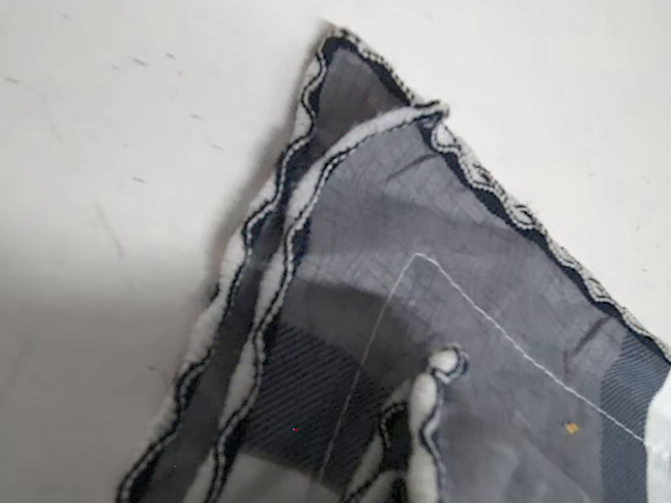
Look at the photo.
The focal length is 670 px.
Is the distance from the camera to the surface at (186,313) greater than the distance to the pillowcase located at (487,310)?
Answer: no
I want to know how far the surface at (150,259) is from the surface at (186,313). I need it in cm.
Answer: 1
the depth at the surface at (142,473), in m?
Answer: 0.10
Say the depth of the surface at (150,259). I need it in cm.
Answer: 11
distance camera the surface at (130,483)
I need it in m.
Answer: 0.10
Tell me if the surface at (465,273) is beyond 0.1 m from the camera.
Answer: yes
